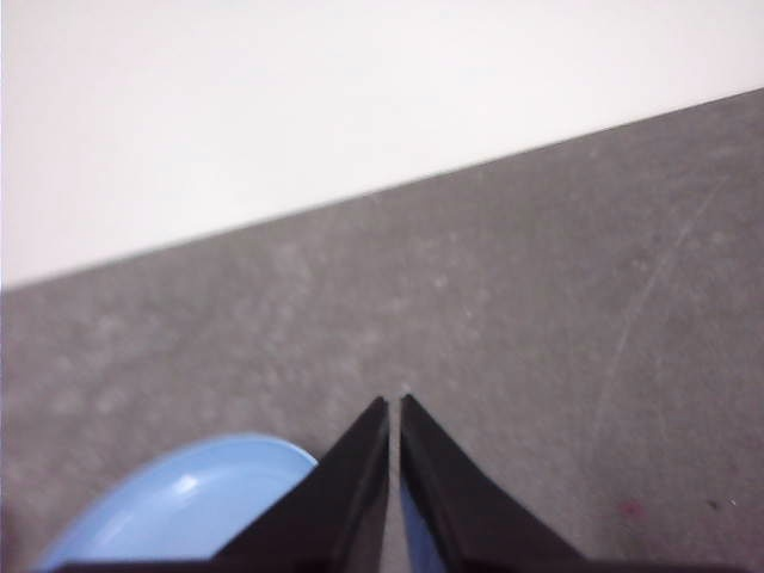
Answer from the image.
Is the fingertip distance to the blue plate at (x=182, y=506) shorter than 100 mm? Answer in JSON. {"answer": false}
